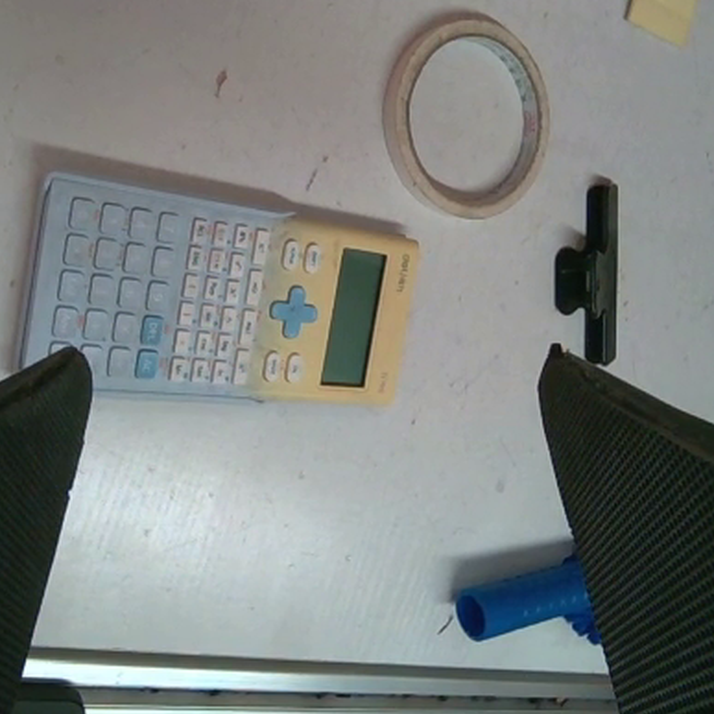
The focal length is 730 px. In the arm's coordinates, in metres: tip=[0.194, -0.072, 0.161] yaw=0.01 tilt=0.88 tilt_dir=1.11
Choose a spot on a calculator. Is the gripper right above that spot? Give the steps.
Calculator: at (187, 297)
Spot straight below the gripper: (138, 288)
Gap right in the picture ≈ 0.019 m
Gap up in the picture ≈ -0.005 m
Picture right, in the arm's axes = (cos(yaw), sin(yaw)) = (cos(0.01), sin(0.01)) = (1.000, 0.010)
Picture up, in the arm's axes = (-sin(yaw), cos(yaw)) = (-0.010, 1.000)
Move = gap right · picture right + gap up · picture up = 0.019 · (1.000, 0.010) + (-0.005) · (-0.010, 1.000) = (0.019, -0.005) m
Target = tip + move = (0.194, -0.072) + (0.019, -0.005) = (0.213, -0.077) m
Distance to move = √(0.019² + (-0.005)²) = 0.01965 m
Lined up (within 0.02 m)? 0.01965 < 0.02, so yes
